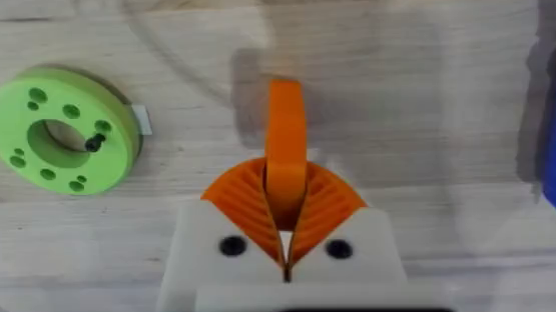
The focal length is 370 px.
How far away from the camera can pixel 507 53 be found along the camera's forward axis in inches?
8.58

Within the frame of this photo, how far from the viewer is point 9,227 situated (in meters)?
0.30

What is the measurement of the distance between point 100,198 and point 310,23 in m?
0.20

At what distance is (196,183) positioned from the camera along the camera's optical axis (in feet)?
0.91

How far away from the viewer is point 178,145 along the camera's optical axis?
0.26m

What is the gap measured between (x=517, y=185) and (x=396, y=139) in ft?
0.36

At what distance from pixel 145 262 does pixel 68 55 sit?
0.633 feet

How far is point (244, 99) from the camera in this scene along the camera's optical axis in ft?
0.77

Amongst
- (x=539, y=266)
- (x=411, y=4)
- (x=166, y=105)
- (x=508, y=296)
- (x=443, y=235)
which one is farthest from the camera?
(x=508, y=296)

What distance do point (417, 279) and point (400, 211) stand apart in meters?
0.10

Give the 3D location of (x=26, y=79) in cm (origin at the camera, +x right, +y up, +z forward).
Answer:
(-14.2, 4.3, 20.6)

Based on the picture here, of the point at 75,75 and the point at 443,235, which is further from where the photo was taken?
the point at 443,235

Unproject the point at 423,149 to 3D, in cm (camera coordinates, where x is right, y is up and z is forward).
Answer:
(10.2, 0.5, 25.9)

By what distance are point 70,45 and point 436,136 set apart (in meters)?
0.24

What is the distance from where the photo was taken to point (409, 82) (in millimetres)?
228

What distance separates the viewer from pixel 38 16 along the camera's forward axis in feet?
0.67

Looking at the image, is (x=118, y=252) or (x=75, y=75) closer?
(x=75, y=75)

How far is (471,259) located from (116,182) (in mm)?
304

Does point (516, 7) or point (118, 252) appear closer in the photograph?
point (516, 7)

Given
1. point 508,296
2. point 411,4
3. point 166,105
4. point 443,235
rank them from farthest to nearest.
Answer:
point 508,296 → point 443,235 → point 166,105 → point 411,4

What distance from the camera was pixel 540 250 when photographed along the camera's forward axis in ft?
1.06

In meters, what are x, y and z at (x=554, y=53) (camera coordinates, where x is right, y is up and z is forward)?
(0.165, 0.061, 0.218)

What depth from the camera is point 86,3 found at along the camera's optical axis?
0.20 meters
